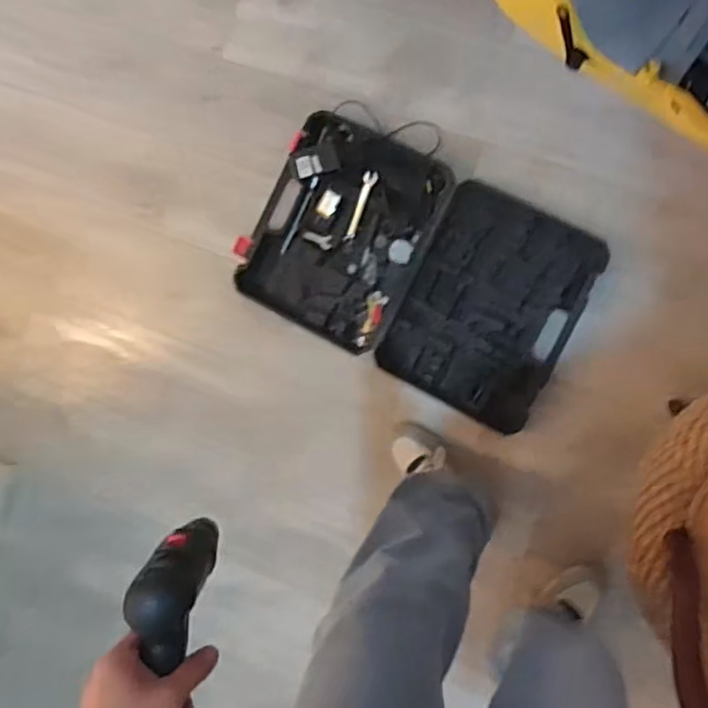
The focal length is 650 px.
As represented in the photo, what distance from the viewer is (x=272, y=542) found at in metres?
1.559

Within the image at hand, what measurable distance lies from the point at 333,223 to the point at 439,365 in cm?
35.7

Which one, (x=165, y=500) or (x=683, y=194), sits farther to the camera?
(x=165, y=500)

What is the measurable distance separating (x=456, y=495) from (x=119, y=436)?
814 millimetres

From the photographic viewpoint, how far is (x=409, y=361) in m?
1.281

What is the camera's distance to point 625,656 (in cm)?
122.3

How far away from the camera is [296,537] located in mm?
1546

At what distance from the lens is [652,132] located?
1115 millimetres

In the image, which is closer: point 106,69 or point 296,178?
point 296,178

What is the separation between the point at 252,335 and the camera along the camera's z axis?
1527 mm

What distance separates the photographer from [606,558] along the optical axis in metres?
1.219

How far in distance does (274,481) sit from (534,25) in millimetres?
1114

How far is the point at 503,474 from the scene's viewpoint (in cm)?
125.7

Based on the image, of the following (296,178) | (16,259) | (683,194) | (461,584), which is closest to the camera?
(461,584)

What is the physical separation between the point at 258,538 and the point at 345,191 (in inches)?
32.34

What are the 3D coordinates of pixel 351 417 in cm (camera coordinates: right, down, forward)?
(0.2, 14.4, 149.9)

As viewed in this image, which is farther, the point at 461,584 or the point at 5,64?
the point at 5,64

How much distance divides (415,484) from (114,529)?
0.774 meters

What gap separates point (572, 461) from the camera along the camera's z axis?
1227 millimetres

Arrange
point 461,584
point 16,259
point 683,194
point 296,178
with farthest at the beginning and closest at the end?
1. point 16,259
2. point 296,178
3. point 683,194
4. point 461,584

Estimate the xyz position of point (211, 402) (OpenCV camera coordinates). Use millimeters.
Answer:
(-319, 109, 1568)

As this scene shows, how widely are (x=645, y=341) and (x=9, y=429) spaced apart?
1335 millimetres

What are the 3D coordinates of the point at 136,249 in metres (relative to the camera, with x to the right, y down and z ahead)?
(-0.477, -0.238, 1.523)
